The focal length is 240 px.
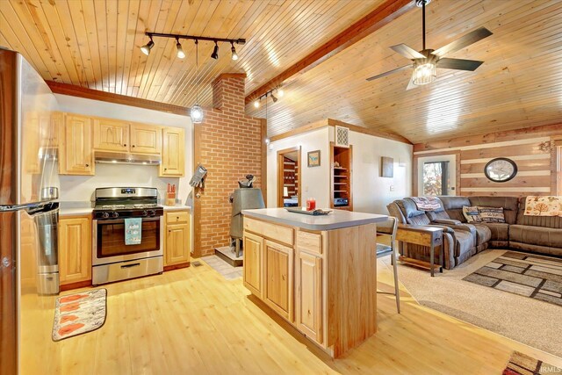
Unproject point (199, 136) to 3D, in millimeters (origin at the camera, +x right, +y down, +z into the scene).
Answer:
(-1393, -874, 4070)

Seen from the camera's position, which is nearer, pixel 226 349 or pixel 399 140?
pixel 226 349

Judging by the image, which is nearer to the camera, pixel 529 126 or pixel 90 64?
pixel 90 64

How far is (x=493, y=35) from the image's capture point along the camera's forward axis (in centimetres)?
312

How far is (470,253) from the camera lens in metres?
3.96

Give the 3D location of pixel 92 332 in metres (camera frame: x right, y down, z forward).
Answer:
(-1.62, 1.25, 2.05)

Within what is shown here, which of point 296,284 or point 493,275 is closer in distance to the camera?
point 296,284

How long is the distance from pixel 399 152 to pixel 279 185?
3.41 meters

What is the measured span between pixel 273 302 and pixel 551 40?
4714mm

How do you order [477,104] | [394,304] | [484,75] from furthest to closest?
[477,104]
[484,75]
[394,304]

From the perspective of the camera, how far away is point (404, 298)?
266 cm

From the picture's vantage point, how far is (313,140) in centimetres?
535

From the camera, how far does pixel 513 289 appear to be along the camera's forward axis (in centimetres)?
283

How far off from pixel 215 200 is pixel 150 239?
1231 millimetres

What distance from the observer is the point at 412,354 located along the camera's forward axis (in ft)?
5.76

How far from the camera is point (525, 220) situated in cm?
464

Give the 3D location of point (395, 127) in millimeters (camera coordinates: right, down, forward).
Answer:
(2941, -1532, 6090)

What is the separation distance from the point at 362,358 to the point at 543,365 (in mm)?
1211

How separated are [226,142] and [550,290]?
4883 millimetres

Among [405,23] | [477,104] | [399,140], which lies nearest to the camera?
[405,23]

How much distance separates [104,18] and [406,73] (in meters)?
4.33

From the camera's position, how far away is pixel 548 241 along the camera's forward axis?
4062 mm

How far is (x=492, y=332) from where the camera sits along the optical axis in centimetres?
201
